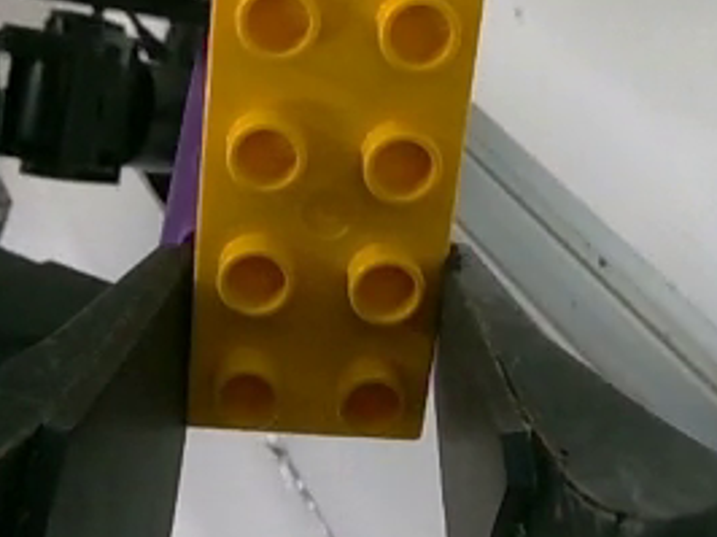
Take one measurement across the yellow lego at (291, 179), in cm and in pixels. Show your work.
Physical size ≈ 2.9 cm
Opposite edges: (202, 173), (453, 191)
Apparent size = √((453 - 202)² + (191 - 173)²) = 252 px
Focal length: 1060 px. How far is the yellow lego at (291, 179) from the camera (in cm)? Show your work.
Depth = focal length × physical size / apparent size = 1060 × 2.9 / 252 = 12.2 cm
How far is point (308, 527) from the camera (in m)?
0.53
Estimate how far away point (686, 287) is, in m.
0.38
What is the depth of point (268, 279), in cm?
12.8
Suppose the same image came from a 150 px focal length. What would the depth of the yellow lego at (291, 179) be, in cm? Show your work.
Depth = focal length × physical size / apparent size = 150 × 2.9 / 252 = 1.7 cm
